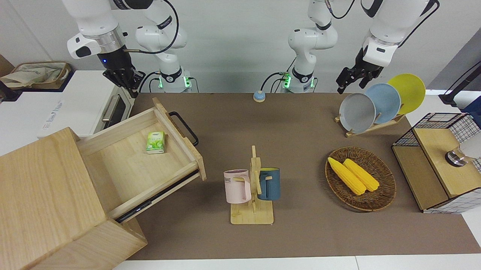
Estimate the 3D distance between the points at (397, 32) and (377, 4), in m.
0.088
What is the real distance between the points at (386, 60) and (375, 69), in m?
0.087
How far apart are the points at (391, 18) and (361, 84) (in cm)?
27.6
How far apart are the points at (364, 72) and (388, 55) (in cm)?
12.5
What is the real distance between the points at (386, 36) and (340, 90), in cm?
21.1
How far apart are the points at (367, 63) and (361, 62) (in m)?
0.017
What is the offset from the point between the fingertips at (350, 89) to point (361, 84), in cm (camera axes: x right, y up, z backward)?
4.1, 1.8, -0.2
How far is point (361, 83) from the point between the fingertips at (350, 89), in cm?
4.6
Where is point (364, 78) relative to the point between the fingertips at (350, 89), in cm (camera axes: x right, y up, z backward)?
4.1, 3.3, 1.6
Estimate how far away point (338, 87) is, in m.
0.771
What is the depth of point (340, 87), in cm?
76.6
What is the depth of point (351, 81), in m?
0.732
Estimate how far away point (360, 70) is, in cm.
70.6
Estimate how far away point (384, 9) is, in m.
0.567
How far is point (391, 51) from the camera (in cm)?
60.3
